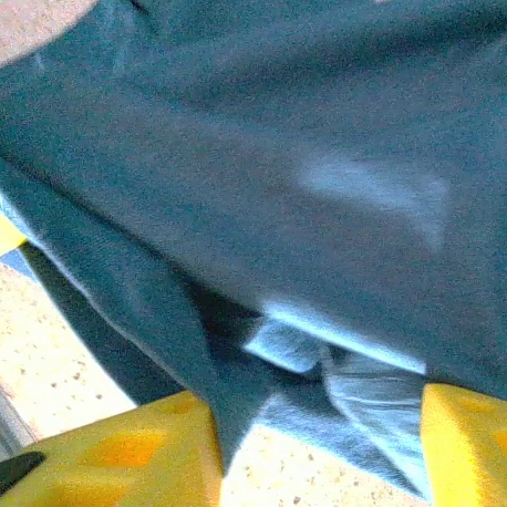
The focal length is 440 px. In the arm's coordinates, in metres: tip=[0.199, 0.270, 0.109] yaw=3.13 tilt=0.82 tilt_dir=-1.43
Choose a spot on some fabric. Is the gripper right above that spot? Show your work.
Fabric: pixel (163, 157)
Where the gripper would land: (361, 405)
Error right in the picture: about -0.037 m
Error up in the picture: about 0.057 m
Picture right, in the arm's axes = (cos(yaw), sin(yaw)) = (cos(3.13), sin(3.13)) = (-1.000, 0.012)
Picture up, in the arm's axes = (-sin(yaw), cos(yaw)) = (-0.012, -1.000)
Move = error right * picture right + error up * picture up = -0.037 * (-1.000, 0.012) + 0.057 * (-0.012, -1.000) = (0.036, -0.057) m
Goal = tip + move = (0.199, 0.270) + (0.036, -0.057) = (0.235, 0.213) m
Distance to move = sqrt(0.036^2 + (-0.057)^2) = 0.067 m
Lined up (within 0.02 m)? 0.067 >= 0.02, so no
